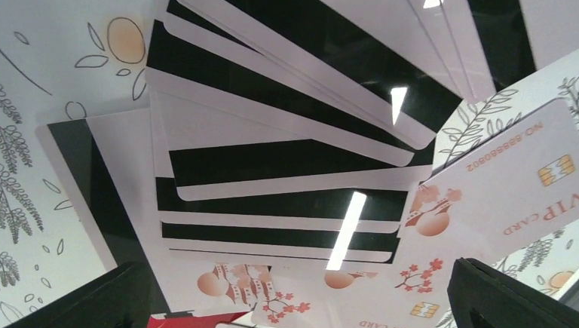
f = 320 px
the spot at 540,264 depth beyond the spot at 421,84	4.0 centimeters
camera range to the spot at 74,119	10.6 centimeters
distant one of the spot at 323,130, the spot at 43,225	The spot at 43,225
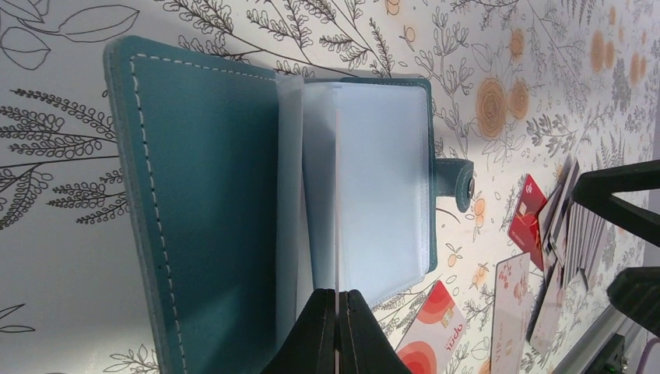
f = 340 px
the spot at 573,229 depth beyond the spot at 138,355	20.8 centimeters
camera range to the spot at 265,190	12.0 centimeters
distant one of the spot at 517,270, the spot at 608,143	The spot at 608,143
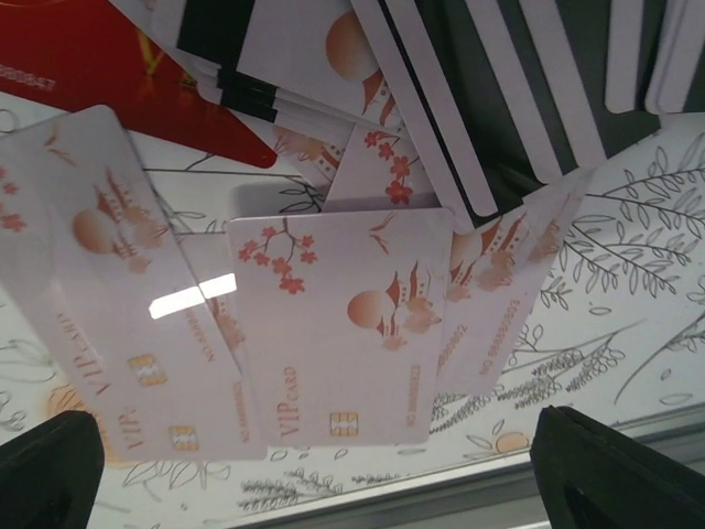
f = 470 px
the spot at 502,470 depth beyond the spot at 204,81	6.6 centimeters
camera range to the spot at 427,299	13.0 centimeters
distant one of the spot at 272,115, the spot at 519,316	The spot at 519,316
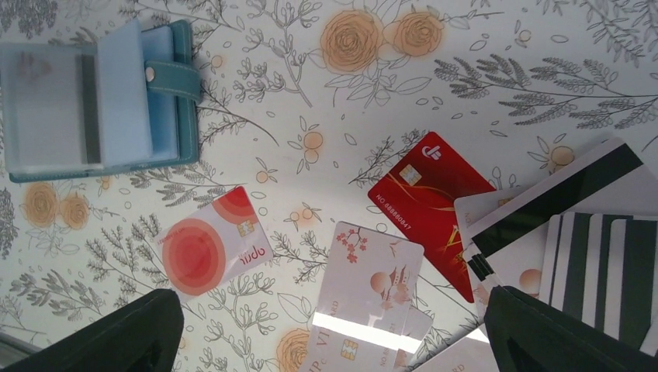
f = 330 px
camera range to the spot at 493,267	17.3 centimeters
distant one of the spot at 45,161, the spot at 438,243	The spot at 45,161
